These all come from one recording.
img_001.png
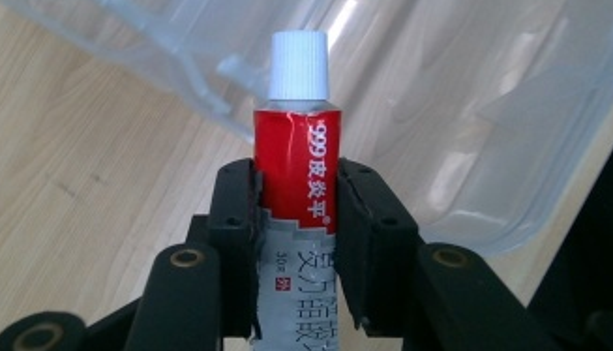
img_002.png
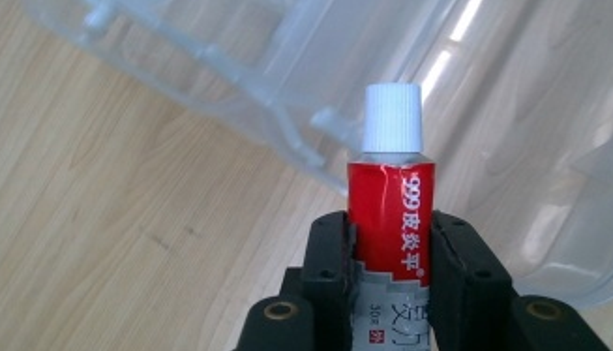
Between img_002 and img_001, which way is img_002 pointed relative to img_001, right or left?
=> left
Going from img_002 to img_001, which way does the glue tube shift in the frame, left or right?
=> left
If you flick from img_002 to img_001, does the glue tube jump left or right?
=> left
